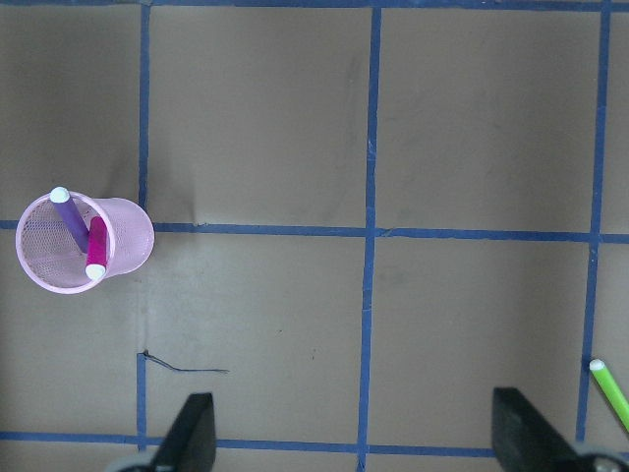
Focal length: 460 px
What lateral correction lines the TCP up with the cup located at [127, 237] in centimeters? Round it. Spell it out. -> Nineteen centimetres left.
how far from the purple pen are the gripper tips right now
(in centimeters) Round it. Spell it out. -> Thirty-four centimetres.
